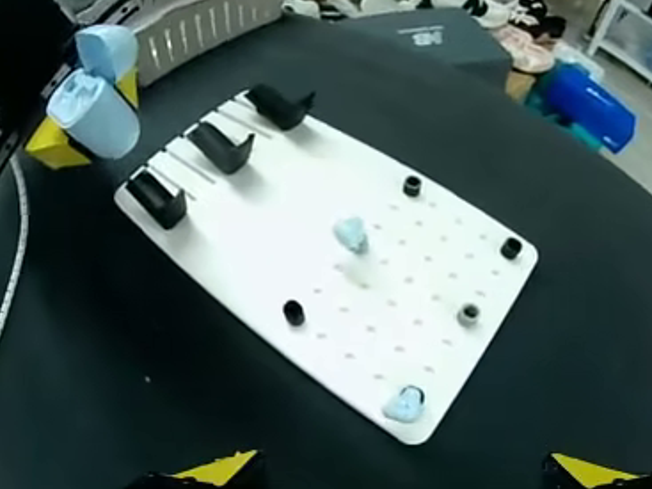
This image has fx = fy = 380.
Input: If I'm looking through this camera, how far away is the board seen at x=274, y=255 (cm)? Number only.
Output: 23.8
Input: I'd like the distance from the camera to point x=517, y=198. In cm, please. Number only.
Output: 26.7
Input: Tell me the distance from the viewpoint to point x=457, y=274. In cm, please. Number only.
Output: 22.3
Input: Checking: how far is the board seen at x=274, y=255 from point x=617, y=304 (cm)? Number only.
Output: 24.8
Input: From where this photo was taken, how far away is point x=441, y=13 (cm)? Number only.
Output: 69.7
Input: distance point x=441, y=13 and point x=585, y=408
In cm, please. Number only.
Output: 81.9
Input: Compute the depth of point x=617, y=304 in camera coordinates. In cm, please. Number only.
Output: 21.3
